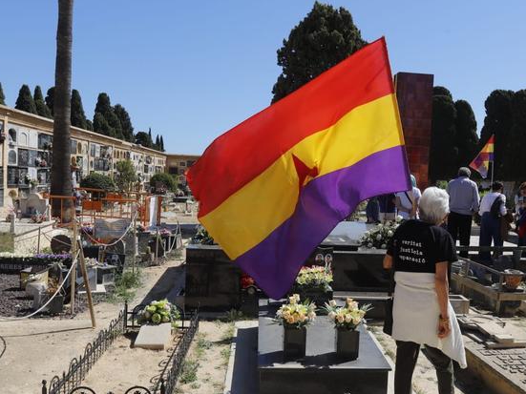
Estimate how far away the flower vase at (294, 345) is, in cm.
556.2
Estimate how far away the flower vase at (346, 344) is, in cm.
548.4
